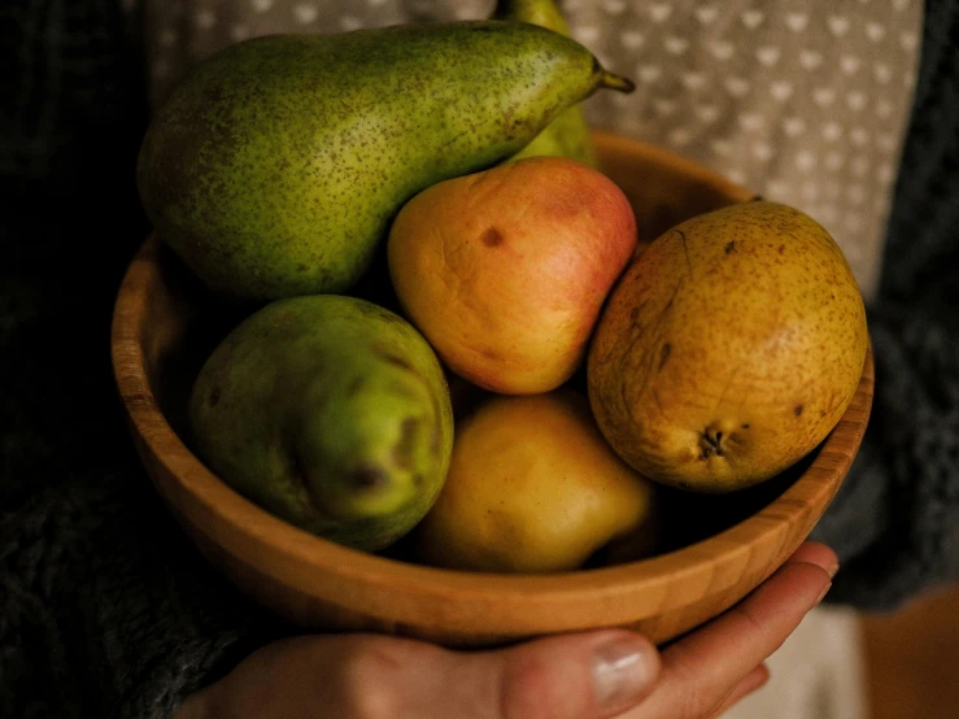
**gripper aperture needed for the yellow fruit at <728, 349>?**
About 7.5cm.

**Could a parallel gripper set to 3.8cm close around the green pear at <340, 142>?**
No.

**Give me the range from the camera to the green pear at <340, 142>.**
About 35.1cm.

